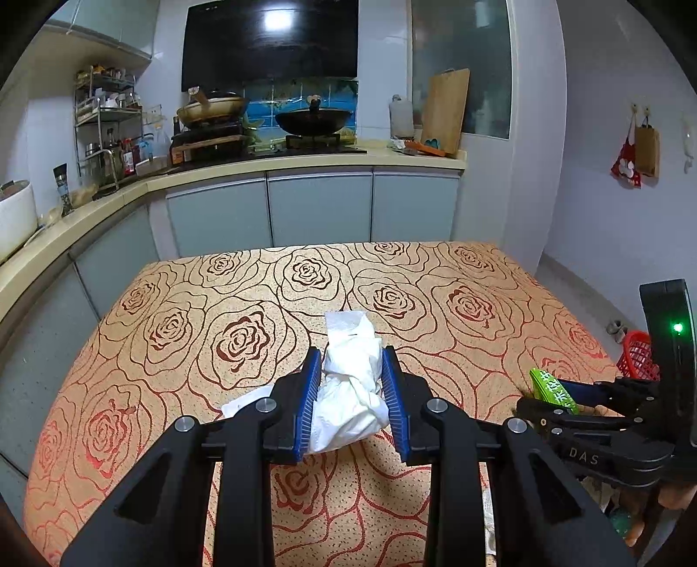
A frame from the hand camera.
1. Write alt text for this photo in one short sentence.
Black gripper jaws hold a crumpled white tissue above a table with a red rose pattern.
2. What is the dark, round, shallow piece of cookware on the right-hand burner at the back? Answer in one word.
Pan
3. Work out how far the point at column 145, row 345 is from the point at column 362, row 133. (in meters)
The point at column 362, row 133 lies at a distance from the point at column 145, row 345 of about 1.401m.
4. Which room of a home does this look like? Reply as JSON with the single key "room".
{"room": "kitchen"}
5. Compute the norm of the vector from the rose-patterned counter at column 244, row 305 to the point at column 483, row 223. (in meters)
The rose-patterned counter at column 244, row 305 and the point at column 483, row 223 sit about 0.901m from each other.
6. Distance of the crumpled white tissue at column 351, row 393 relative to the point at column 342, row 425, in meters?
A string stretched from the point at column 342, row 425 to the crumpled white tissue at column 351, row 393 would measure 0.014m.
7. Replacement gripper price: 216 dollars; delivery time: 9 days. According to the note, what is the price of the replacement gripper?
216 dollars
